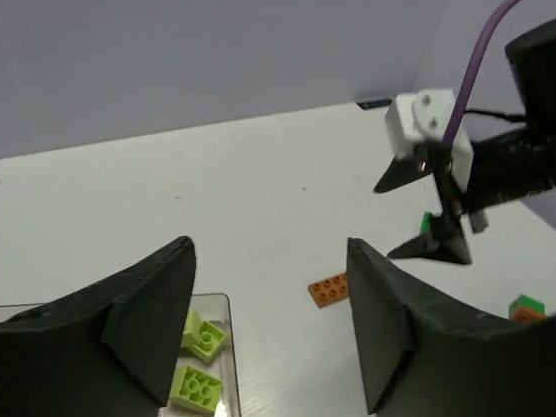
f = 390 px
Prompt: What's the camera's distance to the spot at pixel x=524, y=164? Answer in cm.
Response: About 29.4 centimetres.

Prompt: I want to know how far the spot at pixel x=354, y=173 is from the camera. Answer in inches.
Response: About 28.2 inches.

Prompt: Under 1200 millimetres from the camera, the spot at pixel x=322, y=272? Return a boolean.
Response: True

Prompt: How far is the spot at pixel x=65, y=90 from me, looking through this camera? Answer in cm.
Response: About 57.5 centimetres.

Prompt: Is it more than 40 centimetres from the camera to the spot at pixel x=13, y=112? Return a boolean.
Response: True

